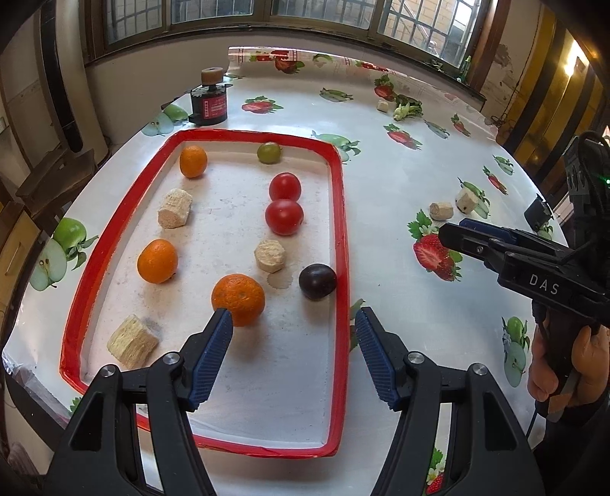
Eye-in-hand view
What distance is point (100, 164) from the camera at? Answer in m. ~1.303 meters.
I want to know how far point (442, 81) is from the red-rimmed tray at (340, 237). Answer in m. ~1.425 meters.
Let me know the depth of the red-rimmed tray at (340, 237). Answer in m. ~0.192 meters.
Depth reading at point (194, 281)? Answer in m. ~0.176 meters.
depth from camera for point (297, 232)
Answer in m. ~0.214 meters.
